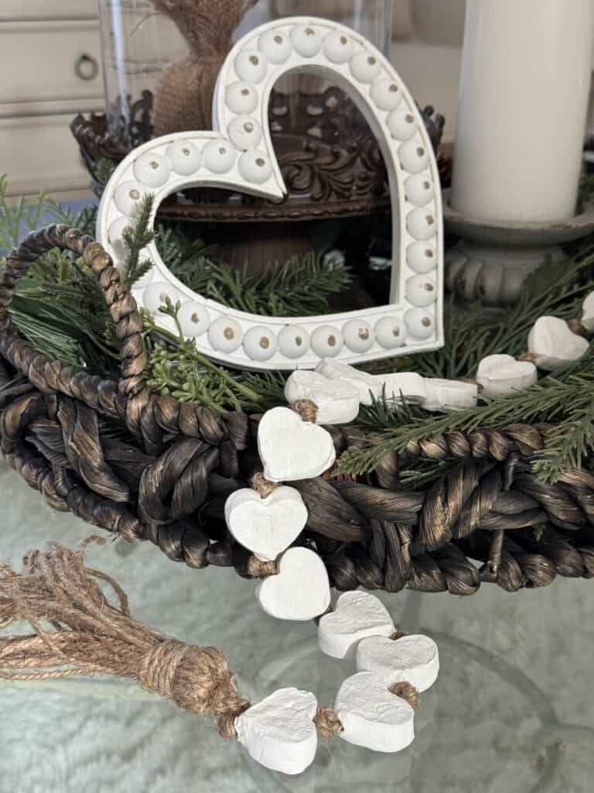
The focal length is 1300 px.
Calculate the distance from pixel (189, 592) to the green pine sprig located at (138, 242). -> 0.231 m.
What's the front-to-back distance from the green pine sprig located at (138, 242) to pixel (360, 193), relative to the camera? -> 0.124 m.
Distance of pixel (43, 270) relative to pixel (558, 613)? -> 0.371 m.
